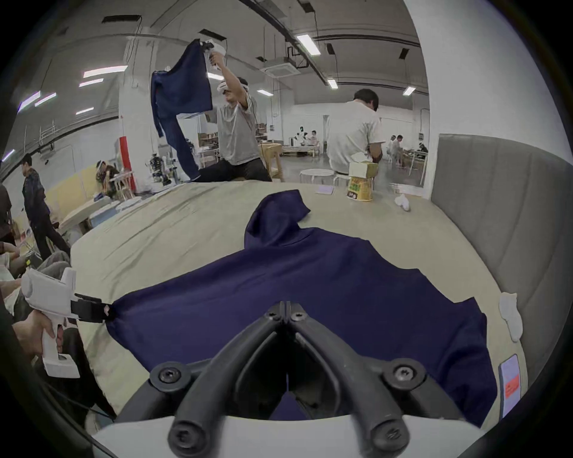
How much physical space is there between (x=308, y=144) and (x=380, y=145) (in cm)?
784.4

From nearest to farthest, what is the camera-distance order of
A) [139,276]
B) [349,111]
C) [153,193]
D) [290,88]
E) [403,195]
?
1. [139,276]
2. [403,195]
3. [349,111]
4. [153,193]
5. [290,88]

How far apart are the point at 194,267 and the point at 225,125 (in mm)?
1286

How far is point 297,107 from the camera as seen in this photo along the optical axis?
23.326ft

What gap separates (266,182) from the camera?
103.2 cm

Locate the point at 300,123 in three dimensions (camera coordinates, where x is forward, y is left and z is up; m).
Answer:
(7.486, -0.716, 5.341)

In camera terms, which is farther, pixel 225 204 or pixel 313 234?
pixel 225 204

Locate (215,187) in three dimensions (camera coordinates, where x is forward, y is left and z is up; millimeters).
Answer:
(1014, 461, 272)

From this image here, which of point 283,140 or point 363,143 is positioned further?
point 283,140

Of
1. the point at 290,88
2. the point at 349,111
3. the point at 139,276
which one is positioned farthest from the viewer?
the point at 290,88

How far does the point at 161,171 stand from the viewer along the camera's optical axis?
2976 mm

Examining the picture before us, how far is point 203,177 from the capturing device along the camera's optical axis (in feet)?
4.212

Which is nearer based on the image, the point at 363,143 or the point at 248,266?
the point at 248,266

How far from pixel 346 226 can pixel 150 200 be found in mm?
1260

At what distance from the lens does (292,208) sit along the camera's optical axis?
0.540 meters

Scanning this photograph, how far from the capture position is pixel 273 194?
22.39 inches

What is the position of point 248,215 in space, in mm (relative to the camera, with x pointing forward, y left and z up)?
(591, 135, 49)

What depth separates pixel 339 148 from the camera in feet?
3.676

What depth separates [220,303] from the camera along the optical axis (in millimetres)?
264

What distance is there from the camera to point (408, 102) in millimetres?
5019

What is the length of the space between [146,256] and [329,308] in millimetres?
510

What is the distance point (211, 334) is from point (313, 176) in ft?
4.209

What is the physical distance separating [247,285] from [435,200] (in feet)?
3.123
